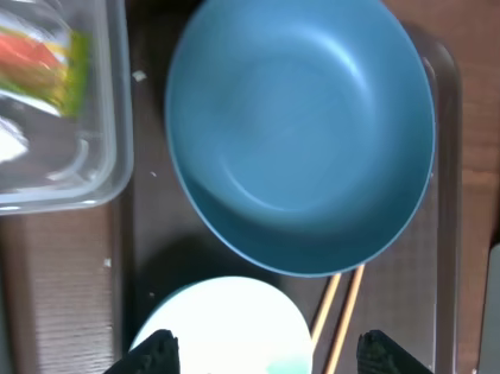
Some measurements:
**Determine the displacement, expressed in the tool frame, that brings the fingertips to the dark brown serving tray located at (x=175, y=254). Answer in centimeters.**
6.3 to the left / 7.0 down / 15.6 forward

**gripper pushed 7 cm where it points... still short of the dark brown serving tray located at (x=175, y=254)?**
yes

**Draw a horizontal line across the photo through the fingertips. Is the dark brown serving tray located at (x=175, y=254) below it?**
no

